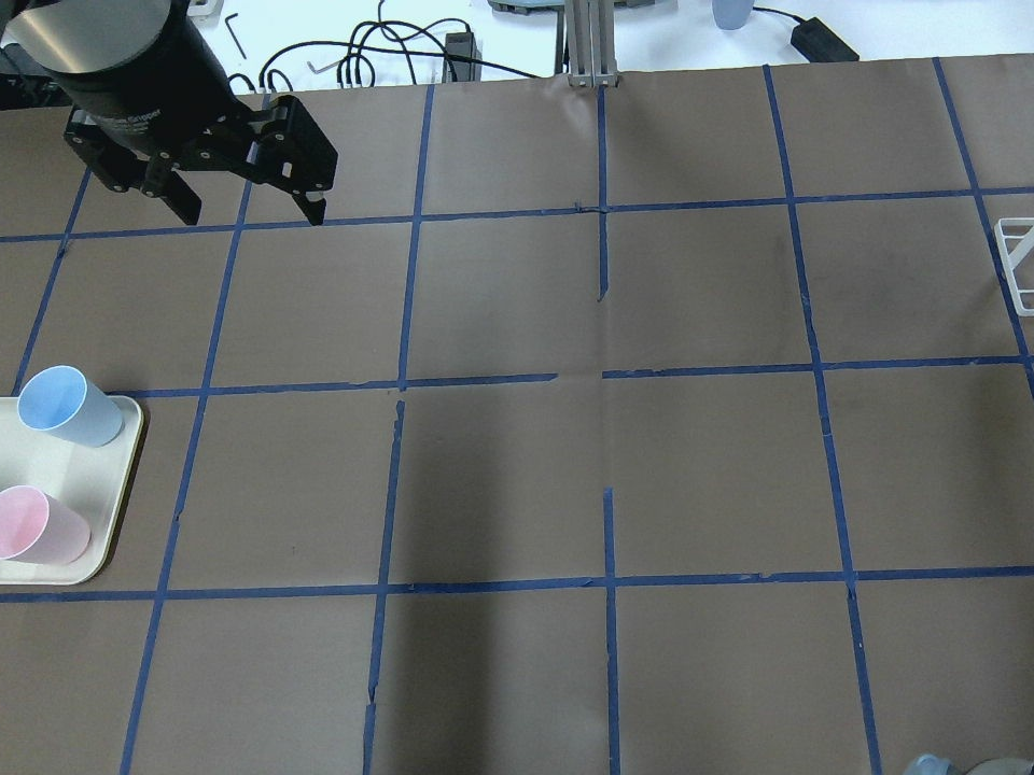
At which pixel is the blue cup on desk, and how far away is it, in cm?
(728, 14), 118.3 cm
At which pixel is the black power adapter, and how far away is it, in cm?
(810, 37), 116.2 cm
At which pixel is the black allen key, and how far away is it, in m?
(227, 18), 1.292 m
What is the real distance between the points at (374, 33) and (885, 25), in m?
0.822
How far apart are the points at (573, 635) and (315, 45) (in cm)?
104.0
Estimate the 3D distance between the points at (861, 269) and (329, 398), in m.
0.664
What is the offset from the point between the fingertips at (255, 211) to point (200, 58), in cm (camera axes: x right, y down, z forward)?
3.0, -5.1, -13.5
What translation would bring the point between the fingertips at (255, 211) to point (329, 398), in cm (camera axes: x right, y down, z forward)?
-7.2, 14.0, 35.9
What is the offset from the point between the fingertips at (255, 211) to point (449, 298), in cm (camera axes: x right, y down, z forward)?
6.4, 1.5, 40.1
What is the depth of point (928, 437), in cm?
83.0
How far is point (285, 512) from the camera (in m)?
0.833
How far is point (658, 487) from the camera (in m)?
0.828
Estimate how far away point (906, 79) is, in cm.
104.3
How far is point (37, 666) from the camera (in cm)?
77.7
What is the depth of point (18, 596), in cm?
80.9
